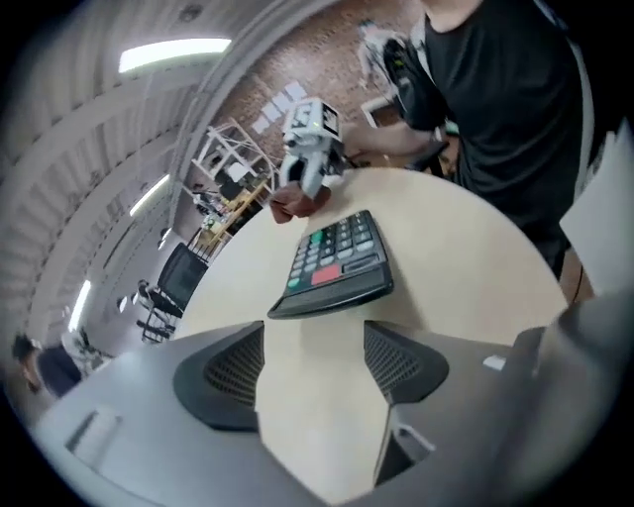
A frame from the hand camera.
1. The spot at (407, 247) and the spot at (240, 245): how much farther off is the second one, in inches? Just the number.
15
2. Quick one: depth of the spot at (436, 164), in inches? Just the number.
18
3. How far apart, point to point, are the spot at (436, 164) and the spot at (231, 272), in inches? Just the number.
33
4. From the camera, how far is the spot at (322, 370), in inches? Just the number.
5
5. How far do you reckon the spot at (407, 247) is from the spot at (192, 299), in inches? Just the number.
33
